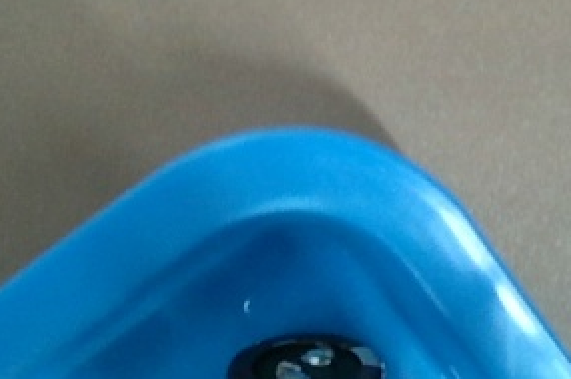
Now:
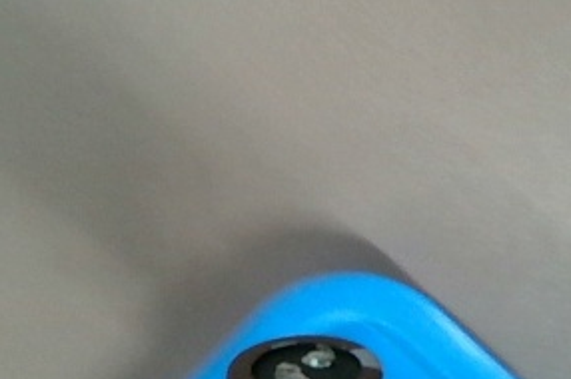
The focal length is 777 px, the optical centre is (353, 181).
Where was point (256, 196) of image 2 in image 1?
out of view
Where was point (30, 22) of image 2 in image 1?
out of view
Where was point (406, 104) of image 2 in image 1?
out of view
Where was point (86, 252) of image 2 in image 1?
out of view
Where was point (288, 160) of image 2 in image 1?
out of view
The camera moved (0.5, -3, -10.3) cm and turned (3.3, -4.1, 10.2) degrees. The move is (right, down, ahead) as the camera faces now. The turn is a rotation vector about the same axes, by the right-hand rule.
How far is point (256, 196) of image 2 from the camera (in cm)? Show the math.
Same point in image 1: out of view, so can't triangulate
Estimated depth ≈ 25.4 cm
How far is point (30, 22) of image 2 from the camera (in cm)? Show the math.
Same point in image 1: out of view, so can't triangulate
Estimated depth ≈ 24.2 cm
